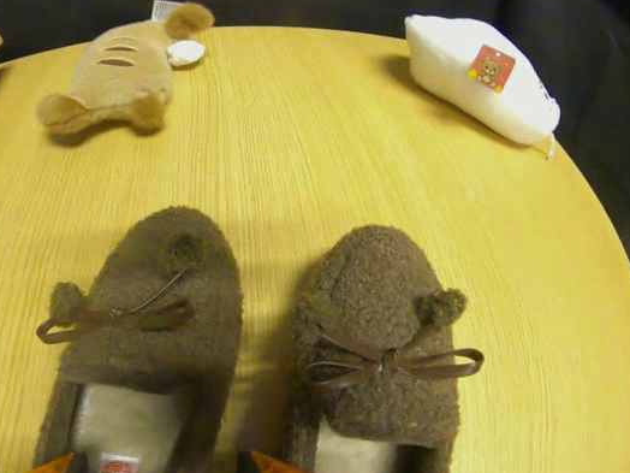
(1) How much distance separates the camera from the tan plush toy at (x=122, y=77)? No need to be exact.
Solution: 30cm
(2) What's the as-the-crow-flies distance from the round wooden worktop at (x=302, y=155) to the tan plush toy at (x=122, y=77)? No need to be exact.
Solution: 18cm
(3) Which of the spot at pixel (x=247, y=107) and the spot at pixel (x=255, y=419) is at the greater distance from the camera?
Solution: the spot at pixel (x=247, y=107)
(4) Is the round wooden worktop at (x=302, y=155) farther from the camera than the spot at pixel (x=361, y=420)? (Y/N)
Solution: Y
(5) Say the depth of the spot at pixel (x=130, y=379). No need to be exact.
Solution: 13cm
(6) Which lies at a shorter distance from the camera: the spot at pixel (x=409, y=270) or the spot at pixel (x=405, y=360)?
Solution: the spot at pixel (x=405, y=360)
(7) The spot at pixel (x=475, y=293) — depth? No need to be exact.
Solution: 27cm
